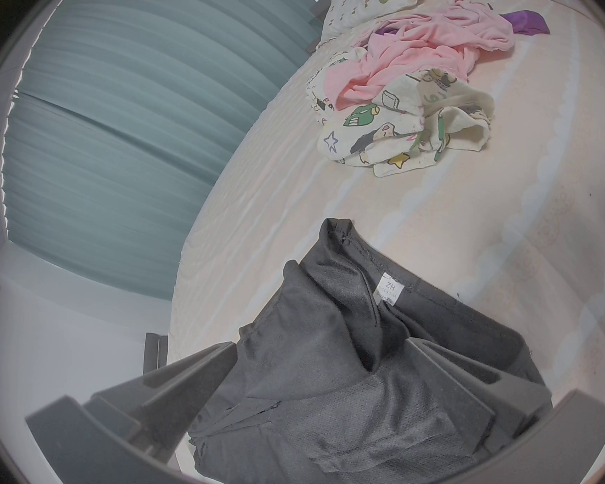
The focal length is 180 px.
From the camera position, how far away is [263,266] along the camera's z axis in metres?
0.27

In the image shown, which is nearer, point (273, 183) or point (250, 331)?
point (250, 331)

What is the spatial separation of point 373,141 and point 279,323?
0.678ft

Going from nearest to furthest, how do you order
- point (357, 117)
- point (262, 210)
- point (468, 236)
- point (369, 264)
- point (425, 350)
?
point (425, 350) → point (468, 236) → point (369, 264) → point (357, 117) → point (262, 210)

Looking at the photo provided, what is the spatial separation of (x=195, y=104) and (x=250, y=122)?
1.379ft

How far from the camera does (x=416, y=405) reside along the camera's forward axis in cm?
7.2

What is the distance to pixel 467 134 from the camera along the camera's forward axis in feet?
0.35

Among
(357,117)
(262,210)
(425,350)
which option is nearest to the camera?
(425,350)

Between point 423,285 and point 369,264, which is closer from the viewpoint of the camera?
point 423,285

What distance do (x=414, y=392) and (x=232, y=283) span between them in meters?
0.33

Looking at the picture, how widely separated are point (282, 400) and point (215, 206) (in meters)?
0.80

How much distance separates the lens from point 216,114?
110.5cm

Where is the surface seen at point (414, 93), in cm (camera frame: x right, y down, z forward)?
(8.1, -11.2, 10.0)

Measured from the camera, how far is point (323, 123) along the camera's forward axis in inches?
11.57

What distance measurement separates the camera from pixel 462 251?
0.10m

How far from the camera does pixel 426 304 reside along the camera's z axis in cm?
10.3

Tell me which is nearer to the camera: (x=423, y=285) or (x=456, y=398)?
(x=456, y=398)

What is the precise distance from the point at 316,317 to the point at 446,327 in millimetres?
102

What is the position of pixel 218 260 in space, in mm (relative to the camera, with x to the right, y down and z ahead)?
(-215, 46, 449)

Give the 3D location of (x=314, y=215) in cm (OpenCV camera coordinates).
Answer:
(1.5, -3.2, 22.6)

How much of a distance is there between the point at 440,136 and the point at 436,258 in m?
0.10

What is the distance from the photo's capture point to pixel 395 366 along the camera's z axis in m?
0.10

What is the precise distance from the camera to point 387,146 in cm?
14.7
